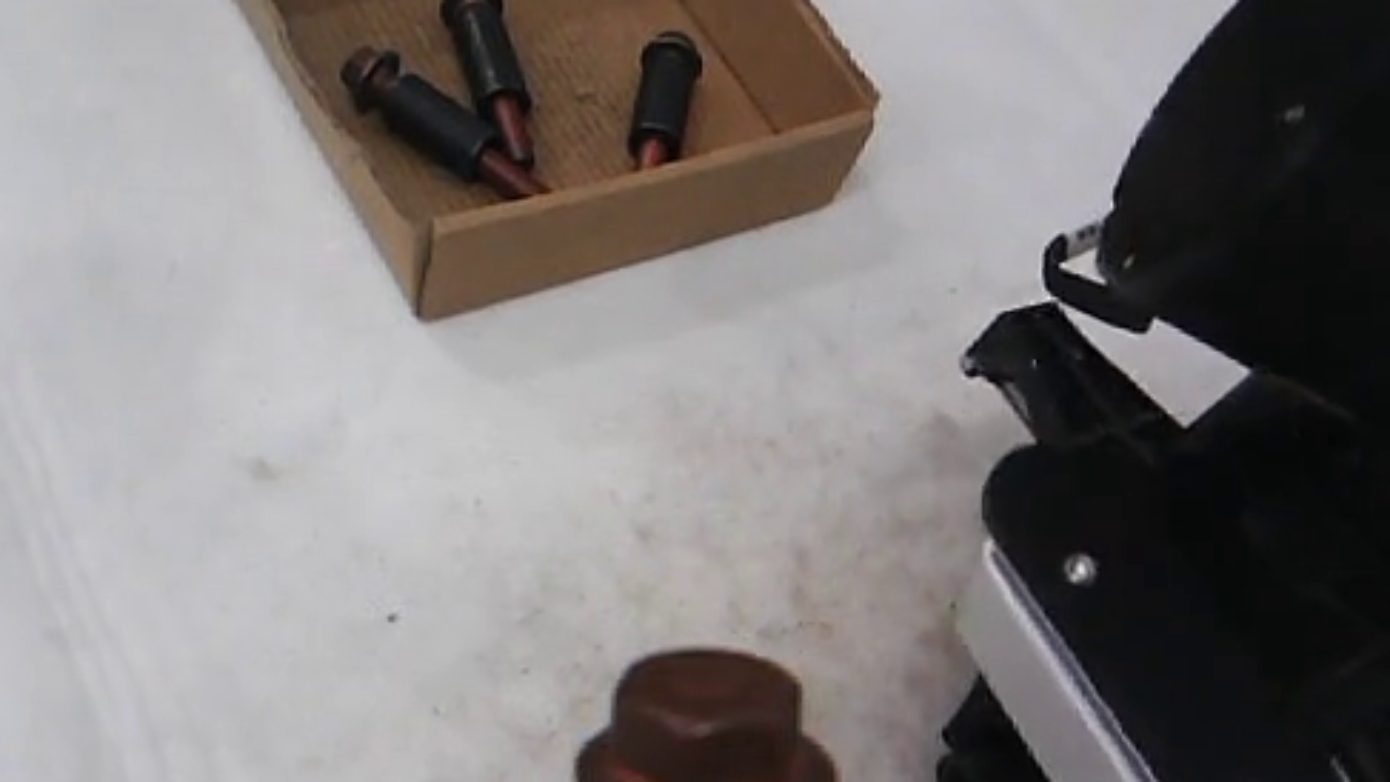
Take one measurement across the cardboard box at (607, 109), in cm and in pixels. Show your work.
Real span ≈ 17.5 cm
Opposite edges: (301, 109), (871, 109)
Apparent span = 871 − 301 = 570 px
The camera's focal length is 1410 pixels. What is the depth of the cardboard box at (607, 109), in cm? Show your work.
Depth = focal length × real span ÷ apparent span = 1410 × 17.5 ÷ 570 = 43.3 cm
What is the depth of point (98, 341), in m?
0.384
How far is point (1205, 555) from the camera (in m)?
0.238
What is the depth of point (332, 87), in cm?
44.9
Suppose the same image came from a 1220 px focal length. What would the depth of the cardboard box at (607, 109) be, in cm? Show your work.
Depth = focal length × real span ÷ apparent span = 1220 × 17.5 ÷ 570 = 37.5 cm
